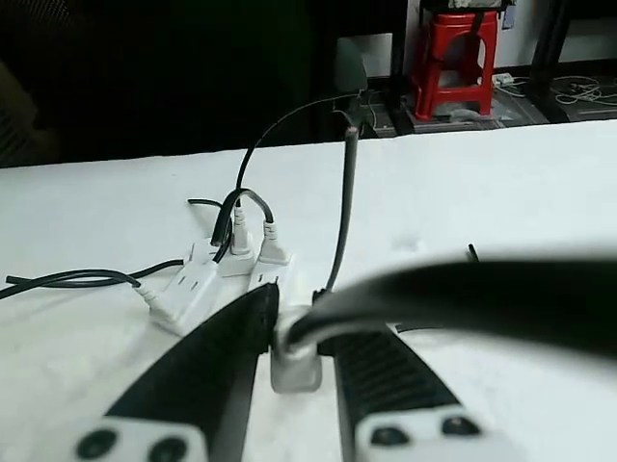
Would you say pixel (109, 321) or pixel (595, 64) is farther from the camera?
pixel (595, 64)
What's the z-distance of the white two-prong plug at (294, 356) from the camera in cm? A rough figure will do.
approximately 13 cm
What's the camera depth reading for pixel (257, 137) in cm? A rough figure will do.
approximately 60 cm
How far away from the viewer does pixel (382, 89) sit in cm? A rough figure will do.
approximately 172 cm
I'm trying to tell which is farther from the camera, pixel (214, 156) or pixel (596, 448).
pixel (214, 156)
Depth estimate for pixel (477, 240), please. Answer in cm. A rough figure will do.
approximately 36 cm
